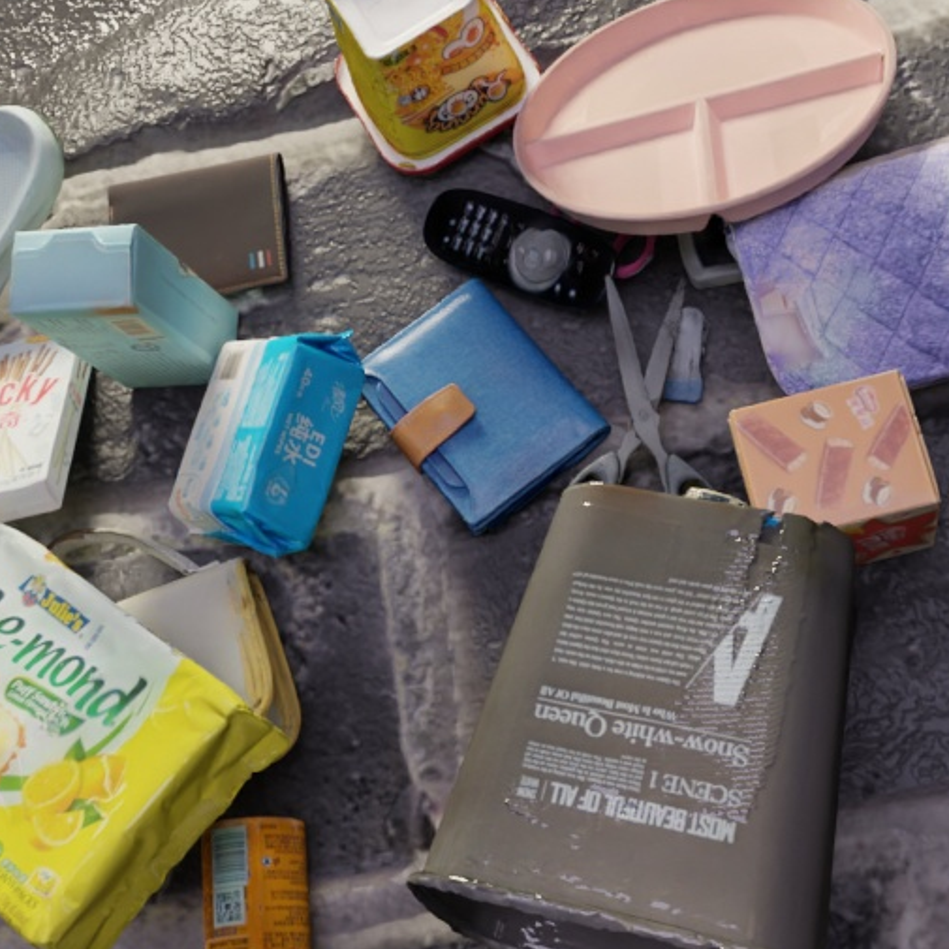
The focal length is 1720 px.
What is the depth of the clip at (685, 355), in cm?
102.1
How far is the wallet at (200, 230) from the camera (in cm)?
112.3
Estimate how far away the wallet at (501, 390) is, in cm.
103.1
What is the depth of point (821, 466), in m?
0.899
